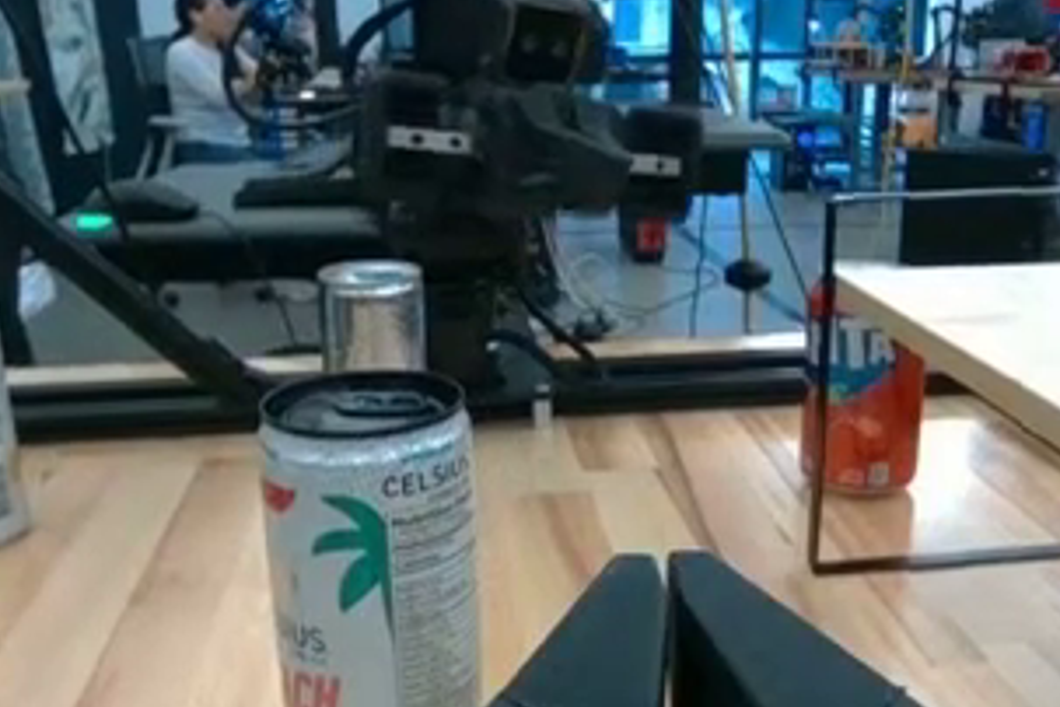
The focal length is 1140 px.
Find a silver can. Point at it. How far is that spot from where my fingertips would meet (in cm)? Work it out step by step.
Where the fingertips would meet: at (677, 596), depth ≈ 10.9 cm
Silver can: at (369, 432), depth ≈ 28.5 cm
Ahead = object depth − fingertip depth = 28.5 − 10.9 = 17.6 cm
Right of the fingertips ≈ -6.0 cm
Down from the fingertips ≈ -1.1 cm
Distance = √(ahead² + right² + down²) = √(17.6² + (-6.0)² + (-1.1)²) = 18.6 cm
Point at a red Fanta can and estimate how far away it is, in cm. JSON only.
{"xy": [872, 379], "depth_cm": 60.7}
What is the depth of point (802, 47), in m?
4.757
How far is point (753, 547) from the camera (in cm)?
57.9
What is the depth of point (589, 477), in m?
0.668
